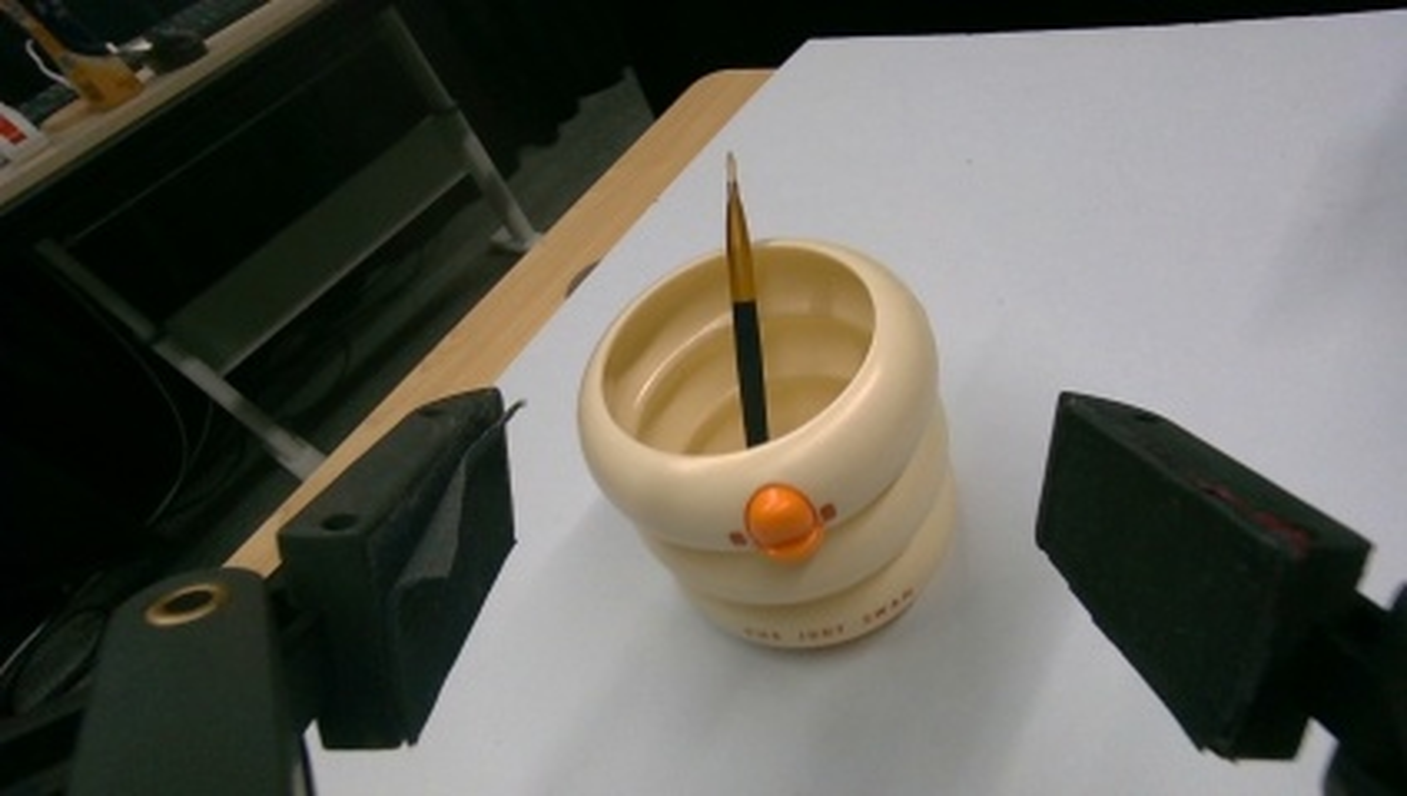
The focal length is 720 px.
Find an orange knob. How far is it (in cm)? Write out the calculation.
Location: (784, 522)
Edges: (744, 522), (821, 522)
Apparent size = 821 − 744 = 77 px
Actual size ≈ 1.8 cm
Depth = focal length × actual size / apparent size = 720 × 1.8 / 77 = 16.8 cm
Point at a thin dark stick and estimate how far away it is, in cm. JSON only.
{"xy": [741, 243], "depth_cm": 20.9}
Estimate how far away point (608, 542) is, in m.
0.29
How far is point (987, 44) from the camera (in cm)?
44.5
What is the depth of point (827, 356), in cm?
25.2
